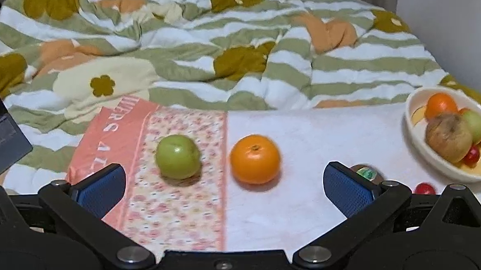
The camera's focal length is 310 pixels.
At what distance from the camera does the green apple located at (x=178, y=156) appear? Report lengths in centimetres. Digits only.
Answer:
33.4
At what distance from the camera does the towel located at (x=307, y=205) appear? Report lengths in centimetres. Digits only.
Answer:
32.6
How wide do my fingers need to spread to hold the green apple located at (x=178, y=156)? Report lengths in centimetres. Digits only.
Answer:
5.4
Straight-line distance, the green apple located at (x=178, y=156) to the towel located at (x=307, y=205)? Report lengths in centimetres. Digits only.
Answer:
15.6
